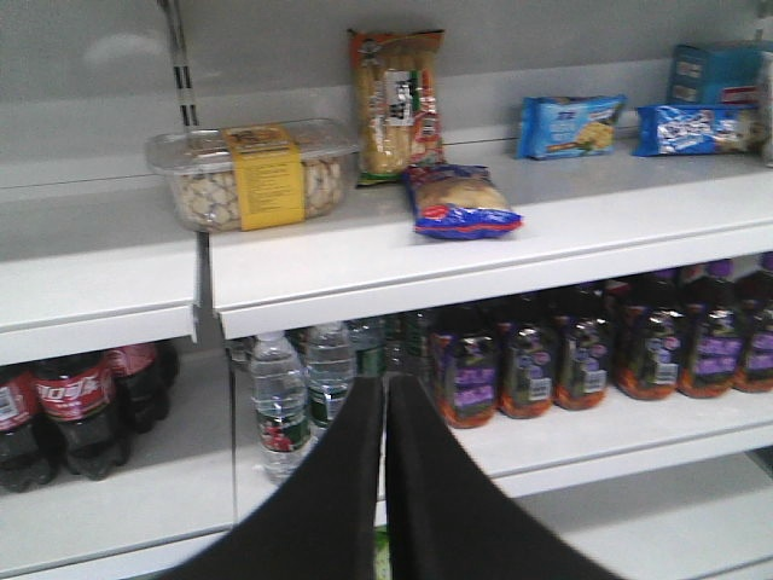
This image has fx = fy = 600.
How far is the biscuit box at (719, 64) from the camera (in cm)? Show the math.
Real size ≈ 9.0 cm
Opposite edges: (719, 42), (719, 103)
Size in the image = 103 − 42 = 61 px
Distance = focal length × real size ÷ size in the image = 600 × 9.0 ÷ 61 = 88.5 cm
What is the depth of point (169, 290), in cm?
56.0
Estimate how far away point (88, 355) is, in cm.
69.3
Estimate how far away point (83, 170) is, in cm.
80.0
